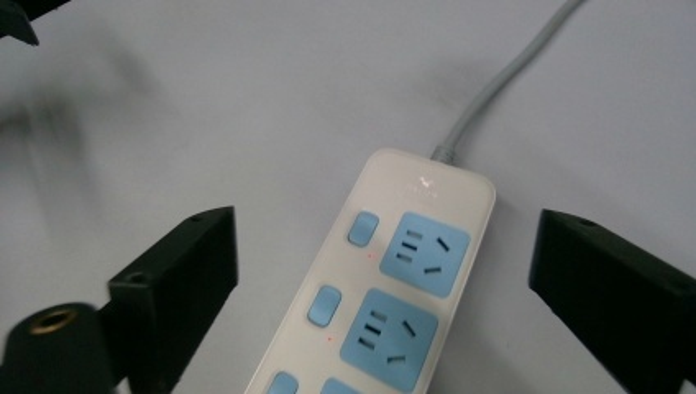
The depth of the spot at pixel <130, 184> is 10.4 inches.
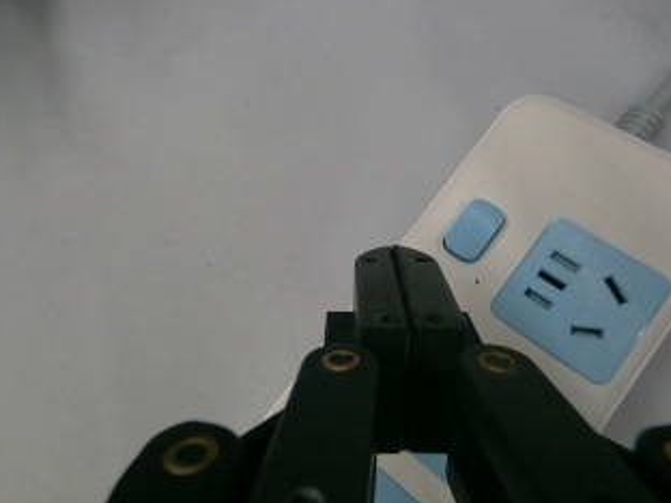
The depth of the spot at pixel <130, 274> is 7.5 inches.
